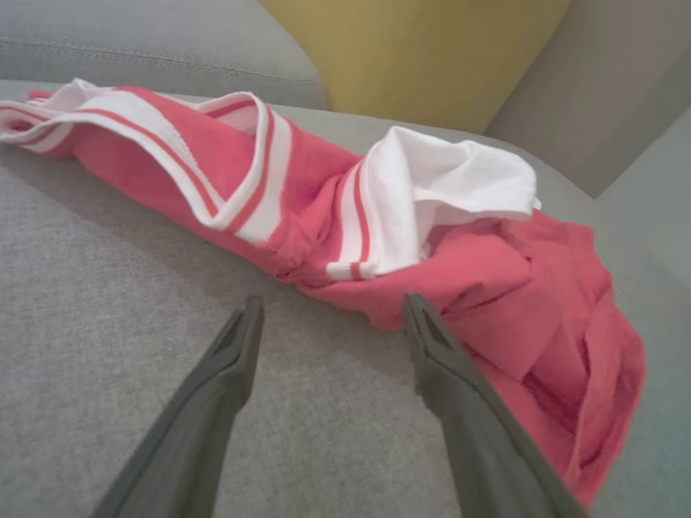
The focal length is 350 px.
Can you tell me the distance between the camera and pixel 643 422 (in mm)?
210

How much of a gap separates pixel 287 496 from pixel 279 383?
0.038 meters

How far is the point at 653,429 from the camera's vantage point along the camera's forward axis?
0.211 metres

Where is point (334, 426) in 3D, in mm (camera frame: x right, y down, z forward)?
(-4, 63, 128)

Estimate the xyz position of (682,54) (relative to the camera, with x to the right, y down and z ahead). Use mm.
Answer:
(479, -292, 499)

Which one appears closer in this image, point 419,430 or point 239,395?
point 239,395

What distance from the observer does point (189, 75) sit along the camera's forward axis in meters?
0.411

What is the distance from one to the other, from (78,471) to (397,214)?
132mm

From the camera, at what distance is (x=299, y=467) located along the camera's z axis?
114mm

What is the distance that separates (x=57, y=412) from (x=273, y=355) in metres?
0.071

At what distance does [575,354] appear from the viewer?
0.500 ft

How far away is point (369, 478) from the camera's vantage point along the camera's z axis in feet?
0.398

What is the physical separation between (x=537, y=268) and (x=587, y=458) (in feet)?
0.262

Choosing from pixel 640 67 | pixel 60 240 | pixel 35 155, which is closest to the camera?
pixel 60 240

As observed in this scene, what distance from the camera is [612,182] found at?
792 mm

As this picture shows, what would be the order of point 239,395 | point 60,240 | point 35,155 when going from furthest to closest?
point 35,155 → point 60,240 → point 239,395

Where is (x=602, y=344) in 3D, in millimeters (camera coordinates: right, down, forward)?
(135, 45, 184)

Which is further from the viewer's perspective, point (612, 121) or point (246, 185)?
point (612, 121)

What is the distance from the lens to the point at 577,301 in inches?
8.39

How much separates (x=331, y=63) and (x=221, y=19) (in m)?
0.181

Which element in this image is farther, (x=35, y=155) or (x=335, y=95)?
(x=335, y=95)

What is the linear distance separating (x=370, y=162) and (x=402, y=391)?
0.100 metres

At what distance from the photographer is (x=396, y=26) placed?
48.7 centimetres
